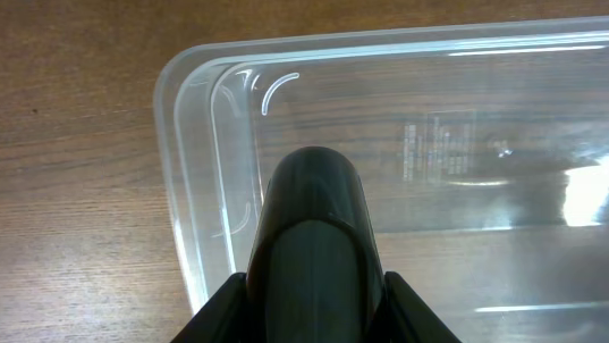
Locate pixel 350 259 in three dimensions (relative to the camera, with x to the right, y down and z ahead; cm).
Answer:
(1.0, 1.9, 8.2)

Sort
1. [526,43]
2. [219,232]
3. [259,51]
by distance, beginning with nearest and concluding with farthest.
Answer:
[259,51]
[526,43]
[219,232]

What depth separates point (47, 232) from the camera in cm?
25.0

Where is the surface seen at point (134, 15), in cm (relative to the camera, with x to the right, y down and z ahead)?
(-9.4, -8.6, 20.4)

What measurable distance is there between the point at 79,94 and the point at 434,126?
8.27 inches

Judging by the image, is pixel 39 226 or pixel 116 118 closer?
pixel 116 118

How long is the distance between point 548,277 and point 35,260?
0.349 meters

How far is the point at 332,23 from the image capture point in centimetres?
20.0

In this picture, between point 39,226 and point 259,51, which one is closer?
point 259,51

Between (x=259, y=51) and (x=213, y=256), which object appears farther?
(x=213, y=256)

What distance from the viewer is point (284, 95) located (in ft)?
0.700

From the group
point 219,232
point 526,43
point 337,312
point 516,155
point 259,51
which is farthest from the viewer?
point 219,232

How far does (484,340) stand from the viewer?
0.262 meters

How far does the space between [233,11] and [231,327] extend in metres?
0.175

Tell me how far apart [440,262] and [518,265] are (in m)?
0.053

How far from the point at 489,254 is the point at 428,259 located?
0.041 meters

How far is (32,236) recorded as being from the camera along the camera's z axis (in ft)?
0.827

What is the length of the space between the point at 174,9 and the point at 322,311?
0.620ft

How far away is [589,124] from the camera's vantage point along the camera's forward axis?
20.9 centimetres

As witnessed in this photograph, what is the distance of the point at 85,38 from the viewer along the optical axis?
0.209 metres

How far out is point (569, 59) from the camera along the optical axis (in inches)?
7.80

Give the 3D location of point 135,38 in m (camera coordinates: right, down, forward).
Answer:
(-0.095, -0.075, 0.208)

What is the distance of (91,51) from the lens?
211 mm
